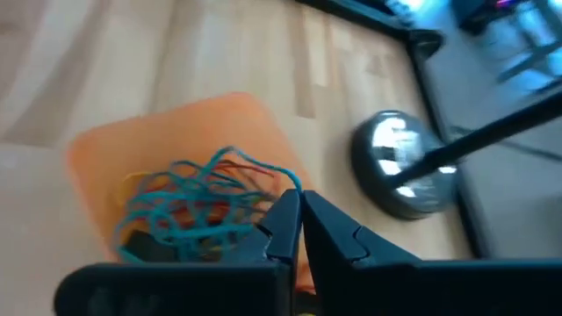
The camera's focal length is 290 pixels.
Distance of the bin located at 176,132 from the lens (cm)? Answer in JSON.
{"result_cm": 24.8}
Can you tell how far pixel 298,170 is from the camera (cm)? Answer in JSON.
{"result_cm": 28.0}
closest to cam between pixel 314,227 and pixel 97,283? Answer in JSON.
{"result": "pixel 97,283"}
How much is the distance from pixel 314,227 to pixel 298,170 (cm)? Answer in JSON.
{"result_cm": 19.5}
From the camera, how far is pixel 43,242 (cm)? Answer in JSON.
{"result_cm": 17.9}
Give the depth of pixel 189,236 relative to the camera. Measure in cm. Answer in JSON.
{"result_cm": 18.4}
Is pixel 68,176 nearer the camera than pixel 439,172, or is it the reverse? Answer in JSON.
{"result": "pixel 68,176"}
